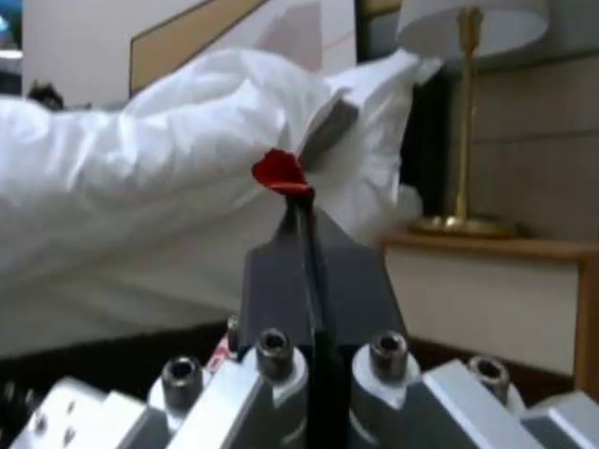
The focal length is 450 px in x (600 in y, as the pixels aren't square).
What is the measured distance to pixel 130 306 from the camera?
61.0 centimetres

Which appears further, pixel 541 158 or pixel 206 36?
pixel 206 36

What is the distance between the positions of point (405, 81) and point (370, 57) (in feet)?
0.756

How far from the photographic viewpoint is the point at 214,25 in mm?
1886

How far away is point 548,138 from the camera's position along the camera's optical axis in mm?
1073

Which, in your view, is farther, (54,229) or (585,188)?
(585,188)

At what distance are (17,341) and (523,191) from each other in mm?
1064

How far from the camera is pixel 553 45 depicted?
1.070m

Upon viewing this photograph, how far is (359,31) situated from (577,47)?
55.7cm

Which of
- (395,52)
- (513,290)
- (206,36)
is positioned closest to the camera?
(513,290)

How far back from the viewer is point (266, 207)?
0.792 meters

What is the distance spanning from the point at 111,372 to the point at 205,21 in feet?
5.041

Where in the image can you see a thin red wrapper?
(281, 173)

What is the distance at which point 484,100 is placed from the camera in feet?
3.836

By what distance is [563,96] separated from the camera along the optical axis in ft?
3.447

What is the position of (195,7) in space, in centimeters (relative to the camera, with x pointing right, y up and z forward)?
(-45.6, 70.9, 198.2)

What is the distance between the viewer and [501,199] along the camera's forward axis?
1143 mm

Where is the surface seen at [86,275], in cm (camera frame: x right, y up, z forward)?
(-26.9, -4.8, 55.8)
